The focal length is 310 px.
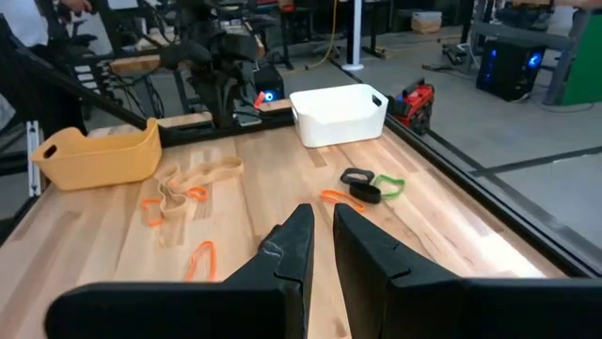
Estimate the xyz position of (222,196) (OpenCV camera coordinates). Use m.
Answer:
(-0.132, 0.047, 0.529)

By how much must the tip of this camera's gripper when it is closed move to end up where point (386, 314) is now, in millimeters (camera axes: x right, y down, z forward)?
(7, 11, -47)

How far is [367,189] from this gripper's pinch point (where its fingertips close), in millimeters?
395

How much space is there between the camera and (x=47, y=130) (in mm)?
628

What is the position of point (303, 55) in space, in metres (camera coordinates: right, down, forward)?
(0.073, -1.725, 4.613)

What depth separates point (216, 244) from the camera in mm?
435

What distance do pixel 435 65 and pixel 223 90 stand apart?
4.066 meters

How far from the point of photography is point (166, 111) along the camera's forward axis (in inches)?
106.69

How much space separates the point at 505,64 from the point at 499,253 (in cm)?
319.1

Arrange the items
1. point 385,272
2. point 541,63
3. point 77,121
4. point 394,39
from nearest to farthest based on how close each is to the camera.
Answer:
1. point 385,272
2. point 77,121
3. point 541,63
4. point 394,39

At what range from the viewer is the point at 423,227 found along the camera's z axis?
436 mm

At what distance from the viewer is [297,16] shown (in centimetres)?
369.6

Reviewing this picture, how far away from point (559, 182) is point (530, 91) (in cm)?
161.9

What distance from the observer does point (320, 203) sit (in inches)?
19.54

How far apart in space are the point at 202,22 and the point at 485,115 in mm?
2828

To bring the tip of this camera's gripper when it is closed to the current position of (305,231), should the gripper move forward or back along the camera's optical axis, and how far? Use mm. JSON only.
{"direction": "back", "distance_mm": 28}

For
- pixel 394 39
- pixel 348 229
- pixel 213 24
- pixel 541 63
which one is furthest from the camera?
pixel 394 39

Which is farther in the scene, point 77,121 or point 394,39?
point 394,39

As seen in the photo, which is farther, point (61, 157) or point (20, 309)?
point (61, 157)

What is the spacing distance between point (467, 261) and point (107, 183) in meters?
0.614

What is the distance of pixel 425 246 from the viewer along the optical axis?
1.334ft

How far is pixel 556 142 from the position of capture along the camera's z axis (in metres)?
2.195

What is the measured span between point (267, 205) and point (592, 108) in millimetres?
3402

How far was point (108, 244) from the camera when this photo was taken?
0.448m

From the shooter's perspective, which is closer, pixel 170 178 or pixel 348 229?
pixel 348 229

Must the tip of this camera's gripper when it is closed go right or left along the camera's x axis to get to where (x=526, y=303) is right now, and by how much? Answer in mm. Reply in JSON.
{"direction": "right", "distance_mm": 16}

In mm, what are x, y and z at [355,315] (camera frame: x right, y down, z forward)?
(15, 39, 81)
